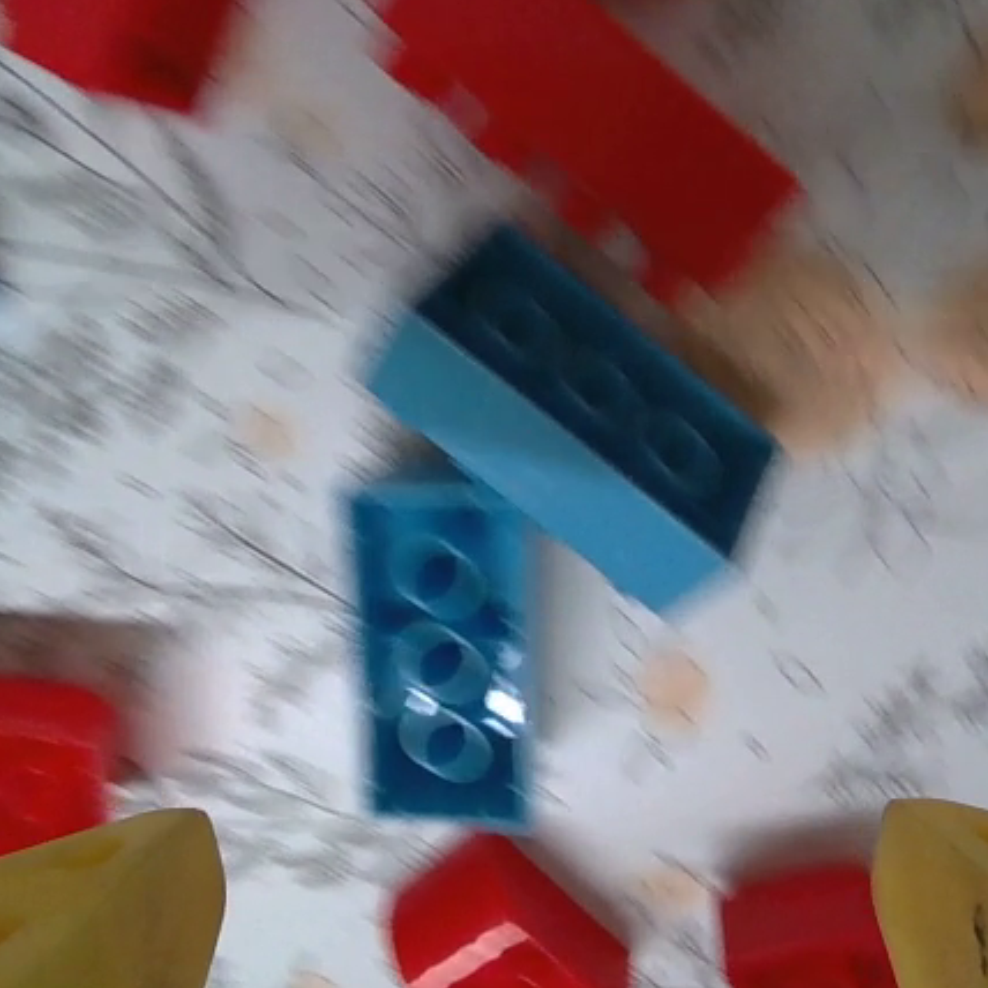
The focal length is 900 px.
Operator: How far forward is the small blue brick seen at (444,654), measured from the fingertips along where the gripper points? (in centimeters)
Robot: 6.4cm forward.
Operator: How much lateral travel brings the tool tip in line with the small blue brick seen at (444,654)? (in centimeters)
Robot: Should be 1.7cm to the left.
